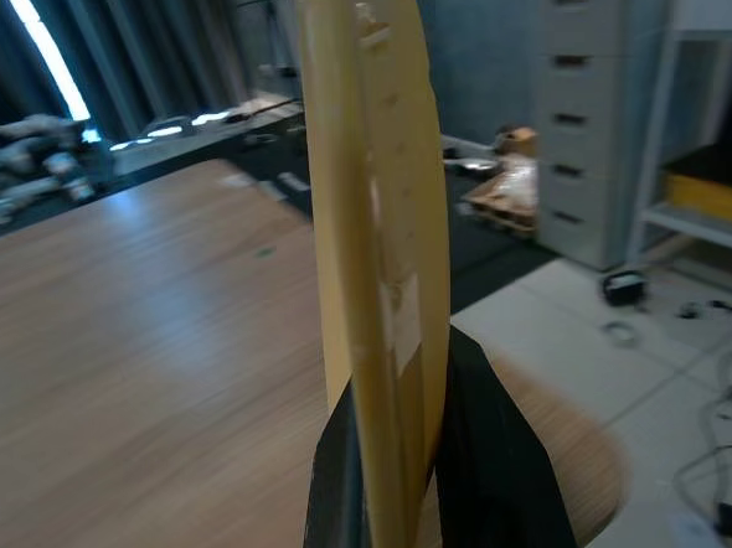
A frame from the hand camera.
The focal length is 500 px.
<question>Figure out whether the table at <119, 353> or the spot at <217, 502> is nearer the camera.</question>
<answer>The spot at <217, 502></answer>
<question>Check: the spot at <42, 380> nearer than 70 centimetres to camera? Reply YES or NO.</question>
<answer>YES</answer>
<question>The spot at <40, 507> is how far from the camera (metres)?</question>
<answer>0.247 metres</answer>
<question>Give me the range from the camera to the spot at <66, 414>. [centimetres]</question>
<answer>30.2 centimetres</answer>
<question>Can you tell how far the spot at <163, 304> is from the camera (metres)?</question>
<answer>0.389 metres</answer>
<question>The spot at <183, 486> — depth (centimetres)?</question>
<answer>24.1 centimetres</answer>
